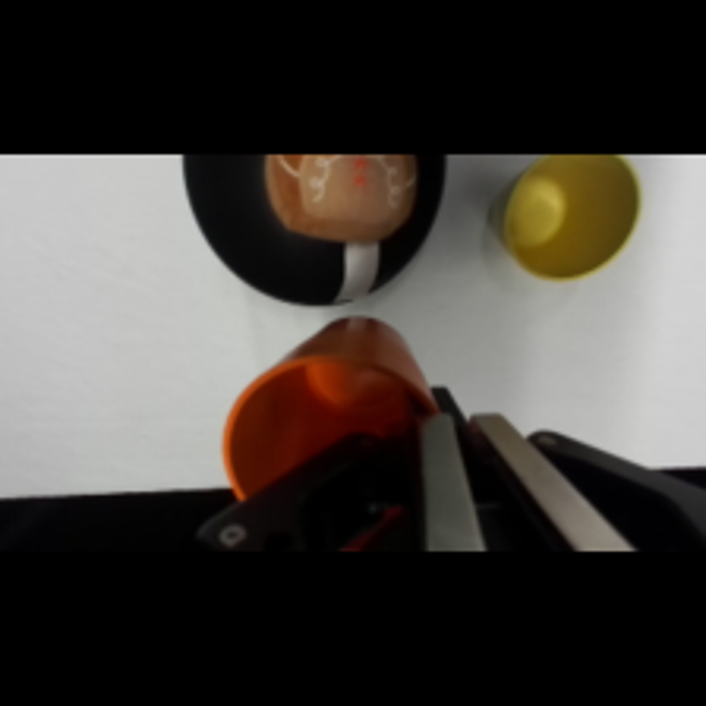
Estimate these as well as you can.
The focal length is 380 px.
Depth reading at the surface at (647, 181)? (in mm) -> around 290 millimetres
Calculate the distance from the surface at (80, 382) to the surface at (420, 275). (in mm) -> around 355 millimetres
Is the surface at (250, 521) less than 51 millimetres out from the lens? -> no
Compare the depth of the surface at (294, 178) and the surface at (420, 275). Which is farther? -> the surface at (420, 275)
Range to the surface at (80, 382)? (in mm) -> around 388 millimetres
